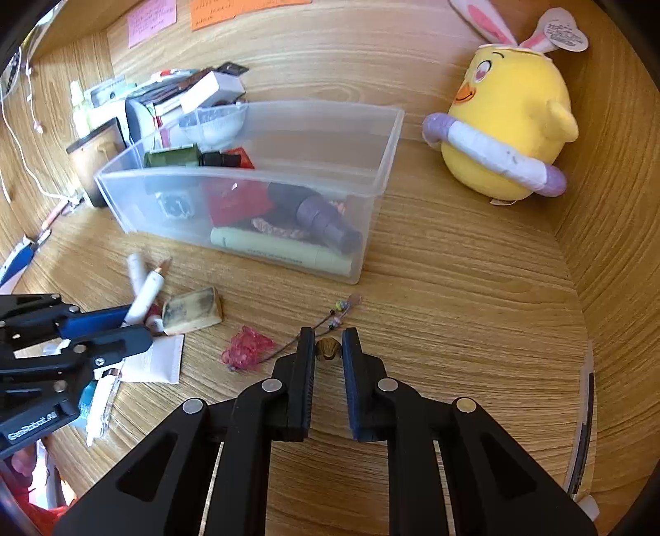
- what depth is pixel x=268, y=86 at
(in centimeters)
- The depth is 30.3 cm.
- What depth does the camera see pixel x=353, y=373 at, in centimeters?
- Looks like 8.5 cm.
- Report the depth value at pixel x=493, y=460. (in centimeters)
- 4.5 cm.
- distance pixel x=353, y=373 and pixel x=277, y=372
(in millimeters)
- They're about 28 mm apart.
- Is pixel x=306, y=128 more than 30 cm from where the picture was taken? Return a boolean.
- false
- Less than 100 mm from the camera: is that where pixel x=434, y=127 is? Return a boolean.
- false
